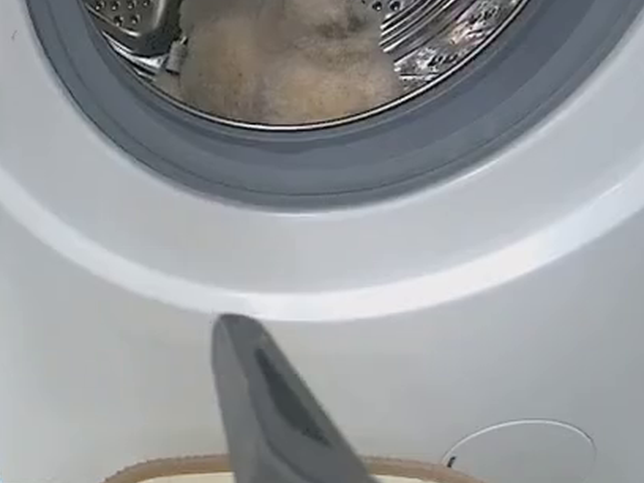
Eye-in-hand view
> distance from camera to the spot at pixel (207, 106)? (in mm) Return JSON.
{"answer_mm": 715}
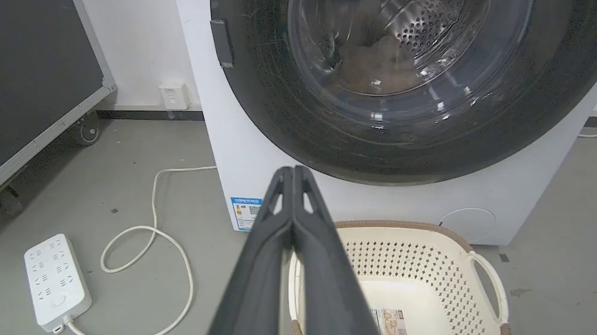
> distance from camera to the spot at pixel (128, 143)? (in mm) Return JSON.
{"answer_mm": 1094}
